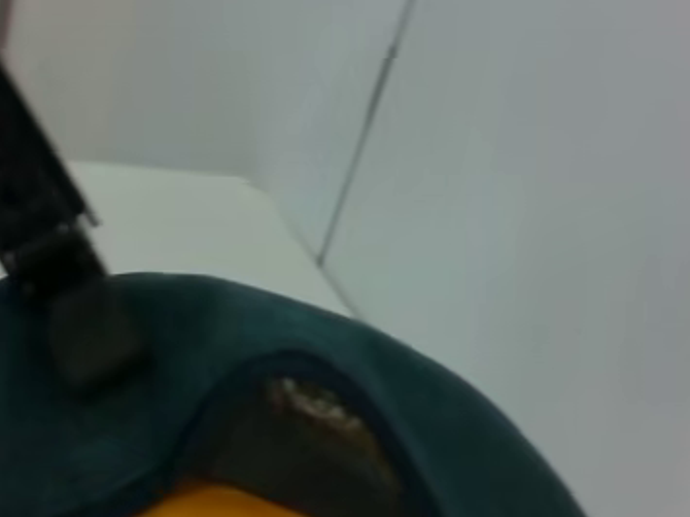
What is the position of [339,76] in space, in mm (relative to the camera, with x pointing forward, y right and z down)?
(717, -4, -111)

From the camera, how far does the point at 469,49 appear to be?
0.592 meters

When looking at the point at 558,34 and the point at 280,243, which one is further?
the point at 280,243

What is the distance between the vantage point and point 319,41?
73.9cm

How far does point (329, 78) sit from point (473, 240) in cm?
18.8

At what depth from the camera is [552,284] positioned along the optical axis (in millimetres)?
536

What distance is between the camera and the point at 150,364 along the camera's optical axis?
10.27 inches

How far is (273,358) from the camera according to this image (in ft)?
0.822

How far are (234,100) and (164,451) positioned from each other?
0.617m

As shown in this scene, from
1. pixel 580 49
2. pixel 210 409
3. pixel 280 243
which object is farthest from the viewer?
pixel 280 243

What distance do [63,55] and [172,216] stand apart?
0.465 metres

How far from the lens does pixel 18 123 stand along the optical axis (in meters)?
0.263

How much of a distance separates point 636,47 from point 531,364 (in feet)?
0.498

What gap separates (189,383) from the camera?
25.3cm

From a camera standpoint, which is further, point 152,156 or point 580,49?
point 152,156

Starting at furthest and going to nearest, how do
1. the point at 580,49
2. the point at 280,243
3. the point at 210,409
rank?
the point at 280,243 → the point at 580,49 → the point at 210,409

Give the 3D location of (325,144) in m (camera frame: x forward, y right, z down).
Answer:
(0.735, -0.012, -0.071)

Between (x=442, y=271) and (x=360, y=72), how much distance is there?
145 mm

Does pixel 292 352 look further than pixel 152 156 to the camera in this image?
No

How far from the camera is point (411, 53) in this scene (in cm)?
63.8

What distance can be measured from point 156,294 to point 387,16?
16.88 inches

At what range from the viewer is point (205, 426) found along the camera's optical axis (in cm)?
25.0

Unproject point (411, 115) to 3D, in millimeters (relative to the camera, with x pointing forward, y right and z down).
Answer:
(635, 35, -77)
